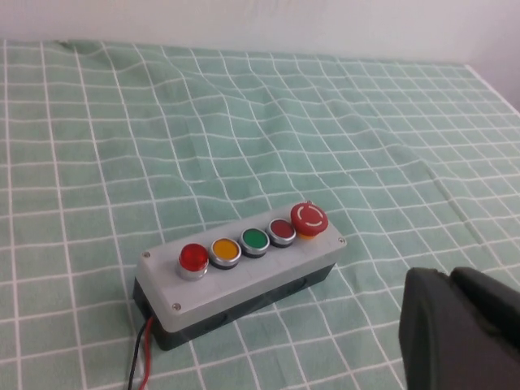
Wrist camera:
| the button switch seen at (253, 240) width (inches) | 1.1 |
